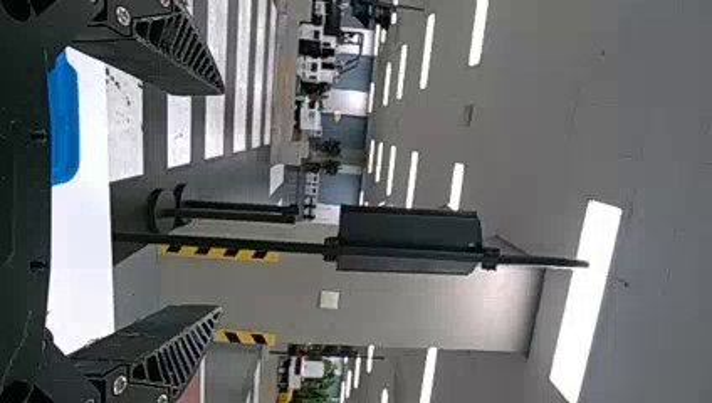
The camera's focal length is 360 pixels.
[INFO] closest to lens, the point at (x=329, y=20) or the point at (x=659, y=195): the point at (x=659, y=195)
[INFO] the point at (x=400, y=183) range from camera: 7.18 meters
[INFO] depth reading for the point at (x=271, y=131): 5.85 meters
[INFO] the point at (x=59, y=195) depth estimate: 0.45 meters
[INFO] spatial distance the point at (x=659, y=195) to the point at (x=214, y=175): 3.07 meters
[INFO] the point at (x=214, y=175) z-depth: 3.19 meters
[INFO] est. distance the point at (x=400, y=183) to the point at (x=271, y=131): 2.72 meters
